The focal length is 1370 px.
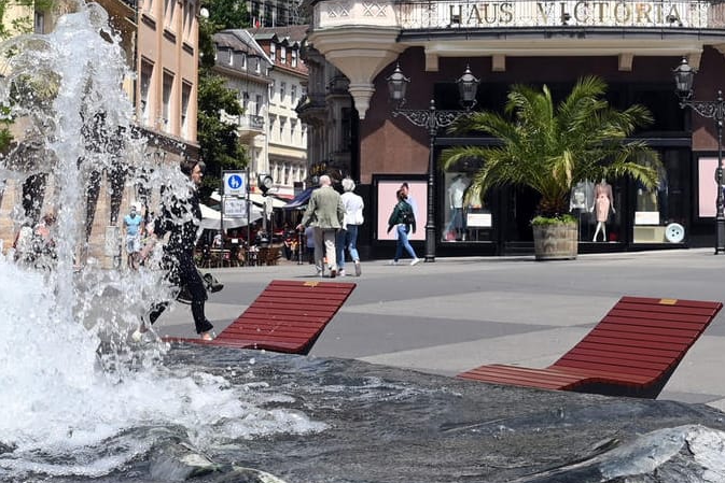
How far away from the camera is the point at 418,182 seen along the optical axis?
32.7m

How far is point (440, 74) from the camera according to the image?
3353cm

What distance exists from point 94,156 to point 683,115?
25.8 m

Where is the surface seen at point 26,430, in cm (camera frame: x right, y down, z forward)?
(-125, 70, 522)

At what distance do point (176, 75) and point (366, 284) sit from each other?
31.7 meters

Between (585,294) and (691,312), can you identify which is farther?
(585,294)

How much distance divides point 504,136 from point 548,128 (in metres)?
1.23

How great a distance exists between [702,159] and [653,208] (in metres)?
1.86

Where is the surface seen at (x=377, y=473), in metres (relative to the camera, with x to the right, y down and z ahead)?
(0.05, 0.70, 4.21)

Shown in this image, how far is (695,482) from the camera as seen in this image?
3.61 meters

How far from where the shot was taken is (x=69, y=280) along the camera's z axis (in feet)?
22.9

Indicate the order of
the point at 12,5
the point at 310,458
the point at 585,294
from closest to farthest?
the point at 310,458 → the point at 585,294 → the point at 12,5

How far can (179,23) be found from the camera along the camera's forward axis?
5352cm

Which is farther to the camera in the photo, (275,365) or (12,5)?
(12,5)

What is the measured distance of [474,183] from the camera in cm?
3095

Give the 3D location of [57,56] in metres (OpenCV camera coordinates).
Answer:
(-1.82, -1.11, 8.16)

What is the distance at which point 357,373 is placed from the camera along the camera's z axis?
23.1 ft

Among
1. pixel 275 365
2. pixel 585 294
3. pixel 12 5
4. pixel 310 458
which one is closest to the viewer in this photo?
pixel 310 458

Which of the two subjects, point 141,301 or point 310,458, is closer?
point 310,458

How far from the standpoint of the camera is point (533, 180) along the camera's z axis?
29.2m

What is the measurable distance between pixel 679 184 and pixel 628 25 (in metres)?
4.12

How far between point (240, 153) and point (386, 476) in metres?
68.1

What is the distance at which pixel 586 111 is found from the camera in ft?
96.6
